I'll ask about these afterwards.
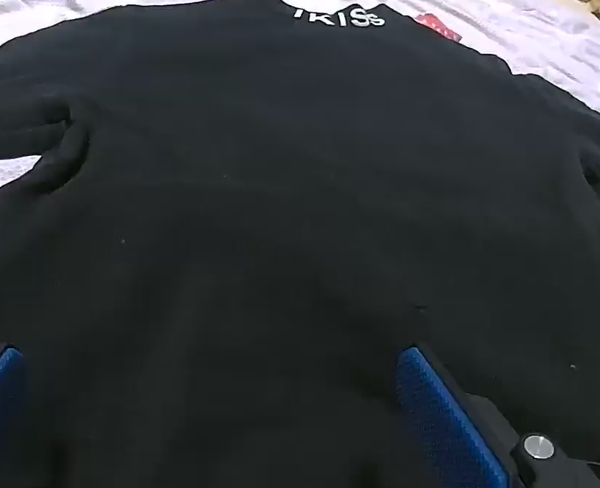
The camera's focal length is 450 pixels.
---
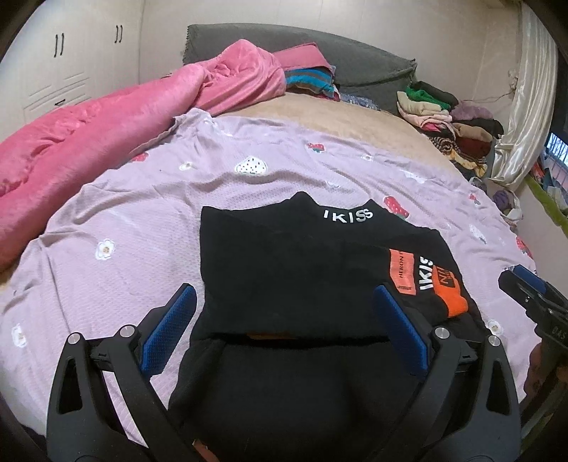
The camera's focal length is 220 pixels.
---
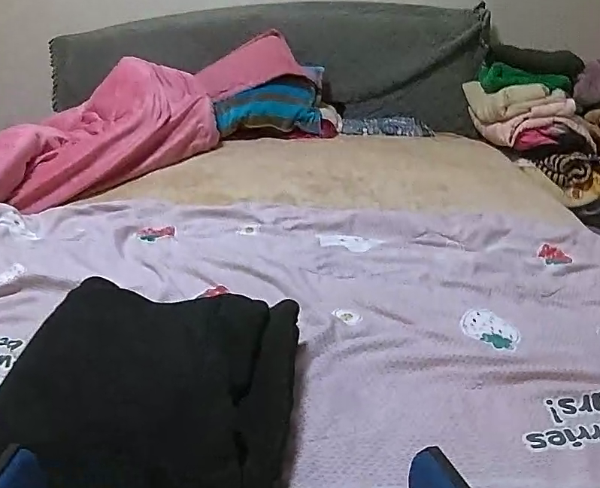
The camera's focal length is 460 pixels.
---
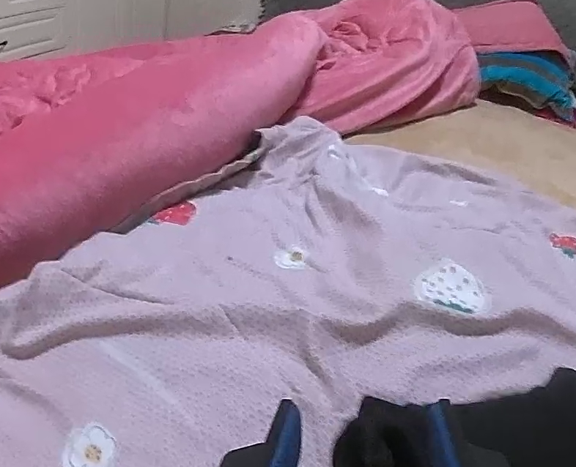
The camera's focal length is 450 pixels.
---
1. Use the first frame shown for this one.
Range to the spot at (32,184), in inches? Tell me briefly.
Looks like 6.9 inches.
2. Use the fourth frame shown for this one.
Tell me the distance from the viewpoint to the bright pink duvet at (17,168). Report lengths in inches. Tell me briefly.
Roughly 14.5 inches from the viewpoint.
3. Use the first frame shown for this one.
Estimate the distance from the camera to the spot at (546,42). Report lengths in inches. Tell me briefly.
21.2 inches.
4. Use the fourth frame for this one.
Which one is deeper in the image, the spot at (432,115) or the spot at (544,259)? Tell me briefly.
It's the spot at (432,115).
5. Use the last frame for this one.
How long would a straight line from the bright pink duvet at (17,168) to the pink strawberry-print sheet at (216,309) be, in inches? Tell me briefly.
That's roughly 9.7 inches.
